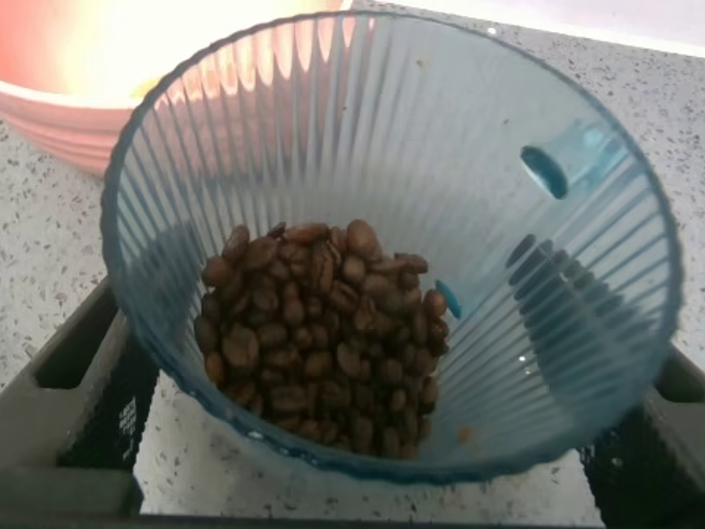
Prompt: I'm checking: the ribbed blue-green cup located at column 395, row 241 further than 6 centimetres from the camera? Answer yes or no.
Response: yes

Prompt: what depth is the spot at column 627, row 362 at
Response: 8.1 centimetres

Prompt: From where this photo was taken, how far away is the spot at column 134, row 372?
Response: 8.1 centimetres

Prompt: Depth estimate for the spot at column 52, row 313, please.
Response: 16.2 centimetres

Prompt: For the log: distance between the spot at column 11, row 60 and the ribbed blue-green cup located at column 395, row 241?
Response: 15.6 centimetres

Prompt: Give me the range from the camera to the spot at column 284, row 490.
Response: 14.4 centimetres

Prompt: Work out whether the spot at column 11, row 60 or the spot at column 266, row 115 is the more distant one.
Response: the spot at column 11, row 60

